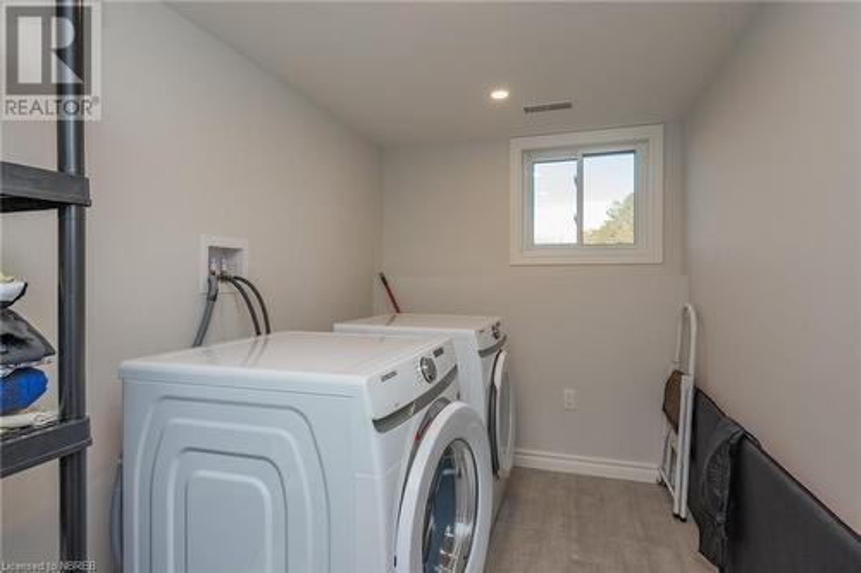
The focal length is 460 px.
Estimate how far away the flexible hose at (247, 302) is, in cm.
186.2
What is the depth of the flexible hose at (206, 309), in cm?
165.8
